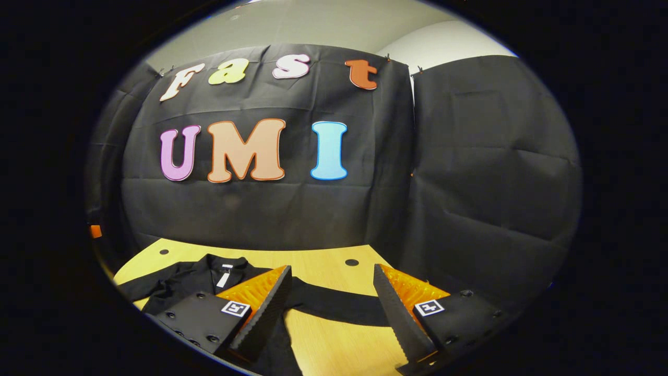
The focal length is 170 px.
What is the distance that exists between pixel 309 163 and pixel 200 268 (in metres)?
0.653

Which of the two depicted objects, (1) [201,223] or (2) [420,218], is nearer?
(1) [201,223]

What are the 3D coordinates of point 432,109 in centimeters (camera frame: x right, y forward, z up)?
(58.2, 70.4, 61.0)

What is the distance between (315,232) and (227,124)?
2.320ft

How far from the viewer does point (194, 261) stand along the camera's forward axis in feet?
1.517

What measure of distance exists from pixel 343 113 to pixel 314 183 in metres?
0.421

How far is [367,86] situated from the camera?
72.0cm

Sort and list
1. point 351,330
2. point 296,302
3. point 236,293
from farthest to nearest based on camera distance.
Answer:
point 296,302 > point 351,330 > point 236,293

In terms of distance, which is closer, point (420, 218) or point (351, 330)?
point (351, 330)

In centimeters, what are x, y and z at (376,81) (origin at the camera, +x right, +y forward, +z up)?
(27.1, 73.5, 81.2)

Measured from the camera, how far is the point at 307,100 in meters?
0.669

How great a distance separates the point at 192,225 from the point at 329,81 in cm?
104.8

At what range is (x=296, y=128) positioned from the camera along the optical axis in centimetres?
68.7

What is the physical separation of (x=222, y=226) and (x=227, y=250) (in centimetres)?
13.0

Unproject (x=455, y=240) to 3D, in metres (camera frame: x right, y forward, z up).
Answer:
(0.608, 0.656, -0.198)

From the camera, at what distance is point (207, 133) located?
57.5 cm

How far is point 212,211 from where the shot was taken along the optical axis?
646 millimetres

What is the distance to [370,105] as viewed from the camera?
772mm

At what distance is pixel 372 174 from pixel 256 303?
0.799 metres

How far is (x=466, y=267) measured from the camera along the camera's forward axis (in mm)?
561

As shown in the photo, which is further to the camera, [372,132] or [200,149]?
[372,132]

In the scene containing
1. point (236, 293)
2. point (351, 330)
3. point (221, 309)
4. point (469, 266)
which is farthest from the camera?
point (469, 266)

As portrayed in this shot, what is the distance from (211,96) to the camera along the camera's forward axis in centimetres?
54.1
